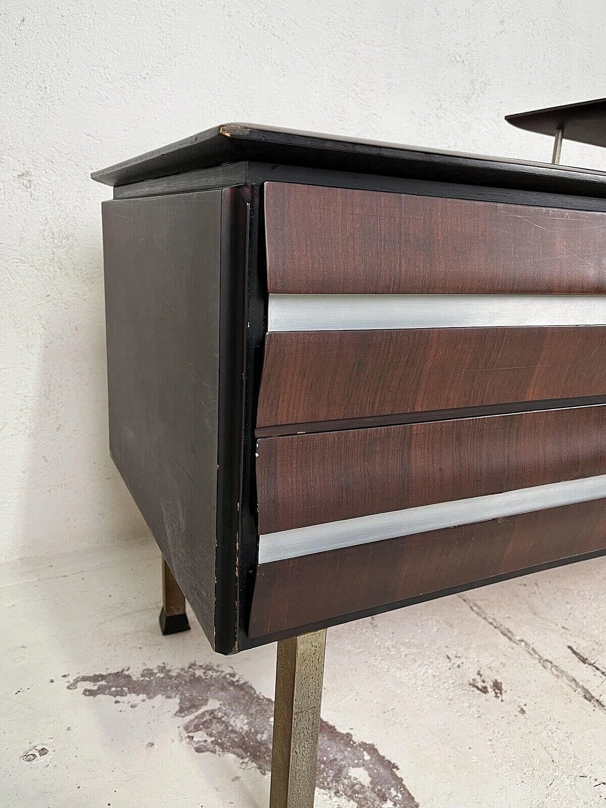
Straight-line distance, the point at column 189, row 657 to the dresser side panel @ column 167, row 375: 17 inches.
The actual distance between the point at column 163, row 39 and the point at column 289, row 353 is close to 28 inches.
The distance from the camera to the point at column 189, row 657 is 47 inches.
